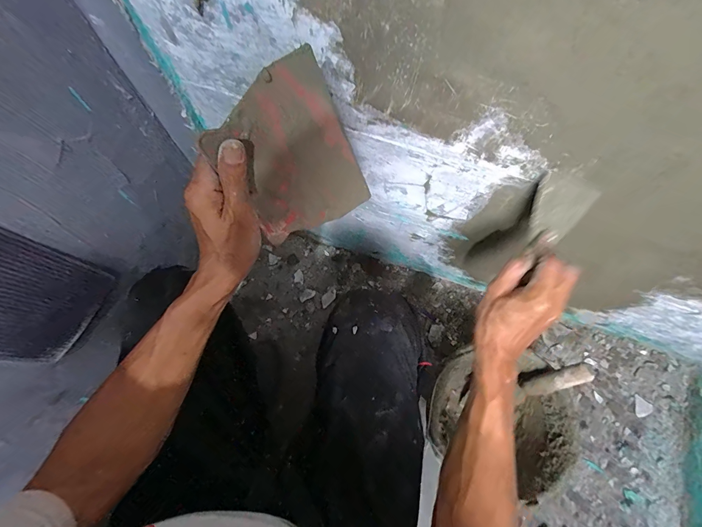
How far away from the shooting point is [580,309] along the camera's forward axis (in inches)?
29.42

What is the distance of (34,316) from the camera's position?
1.462 feet

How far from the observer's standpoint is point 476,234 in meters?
0.60

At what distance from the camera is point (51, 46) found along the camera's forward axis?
0.36 m

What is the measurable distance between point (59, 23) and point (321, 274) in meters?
0.63

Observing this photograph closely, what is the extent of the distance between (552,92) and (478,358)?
0.968ft

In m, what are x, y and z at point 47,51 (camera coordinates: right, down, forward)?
(-0.317, -0.221, 0.351)

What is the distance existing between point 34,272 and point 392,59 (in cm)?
49.9

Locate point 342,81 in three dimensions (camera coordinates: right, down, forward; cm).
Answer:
(-0.9, -20.9, 37.9)

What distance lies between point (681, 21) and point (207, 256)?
425 mm

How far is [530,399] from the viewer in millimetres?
701

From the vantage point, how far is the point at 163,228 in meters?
0.59

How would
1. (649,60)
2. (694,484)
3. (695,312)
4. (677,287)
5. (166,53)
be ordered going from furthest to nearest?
(694,484) > (695,312) > (677,287) > (166,53) > (649,60)

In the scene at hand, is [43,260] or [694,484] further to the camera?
[694,484]

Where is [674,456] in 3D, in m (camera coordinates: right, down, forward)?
(0.722, 0.429, 0.741)

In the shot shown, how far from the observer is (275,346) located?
2.733ft

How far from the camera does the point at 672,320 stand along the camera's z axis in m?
0.64

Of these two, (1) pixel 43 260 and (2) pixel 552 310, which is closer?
(2) pixel 552 310

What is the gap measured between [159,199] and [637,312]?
3.045ft

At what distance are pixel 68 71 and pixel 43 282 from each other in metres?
0.26

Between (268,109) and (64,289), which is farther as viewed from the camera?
(64,289)

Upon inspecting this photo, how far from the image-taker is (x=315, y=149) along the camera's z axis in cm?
34.3

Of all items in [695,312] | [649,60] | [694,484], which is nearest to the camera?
[649,60]
